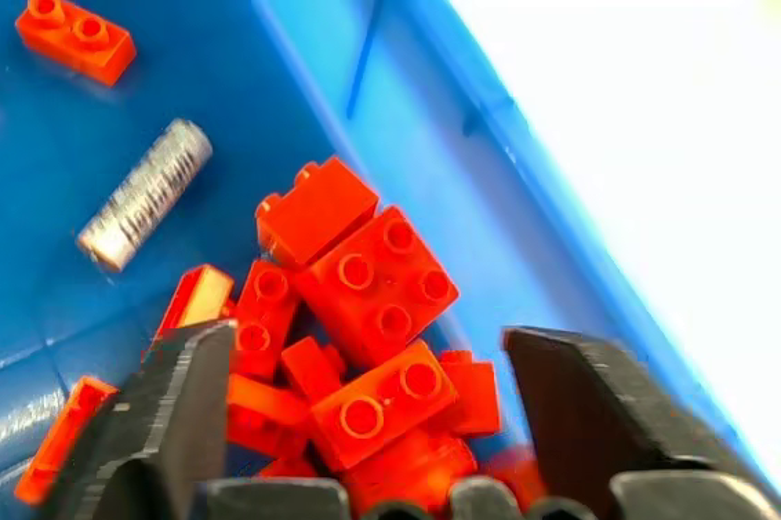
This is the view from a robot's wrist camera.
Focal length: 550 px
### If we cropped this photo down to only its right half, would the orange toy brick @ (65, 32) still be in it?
No.

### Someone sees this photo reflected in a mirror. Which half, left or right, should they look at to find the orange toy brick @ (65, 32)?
Right.

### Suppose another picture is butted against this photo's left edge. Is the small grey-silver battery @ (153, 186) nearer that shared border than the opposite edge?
Yes.

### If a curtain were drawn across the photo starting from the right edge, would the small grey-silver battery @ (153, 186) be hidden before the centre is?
No.

